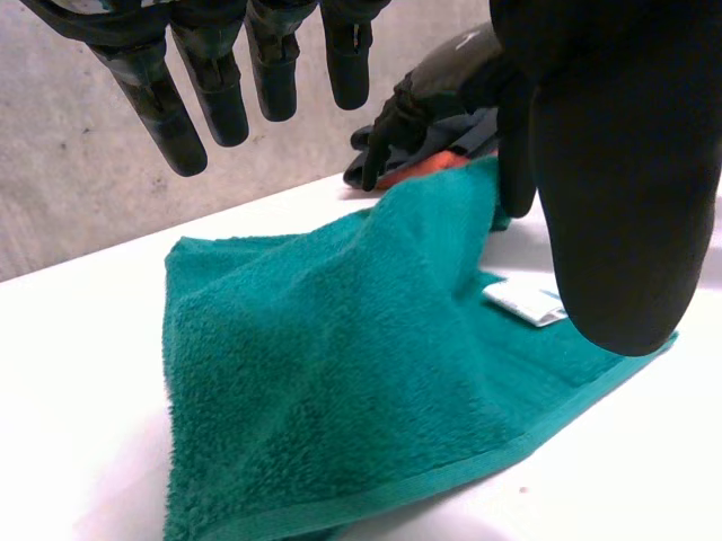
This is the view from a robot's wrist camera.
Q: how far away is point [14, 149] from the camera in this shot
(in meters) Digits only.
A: 0.569
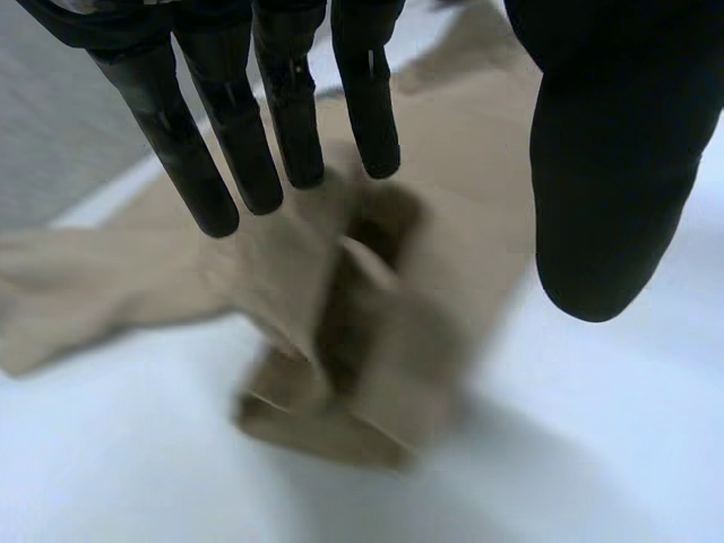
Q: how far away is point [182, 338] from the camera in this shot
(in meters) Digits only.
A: 0.282
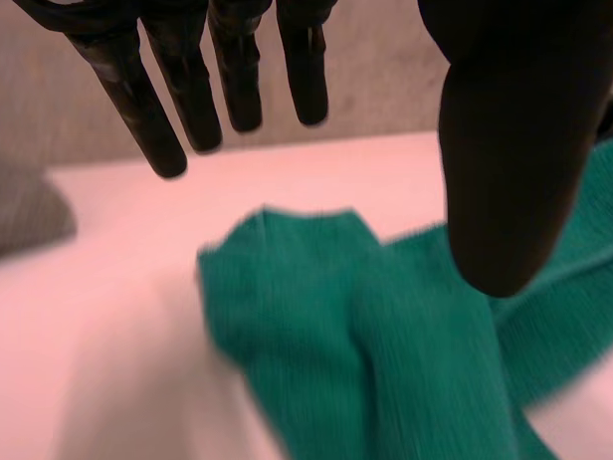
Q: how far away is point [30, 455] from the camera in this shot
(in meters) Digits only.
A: 0.192
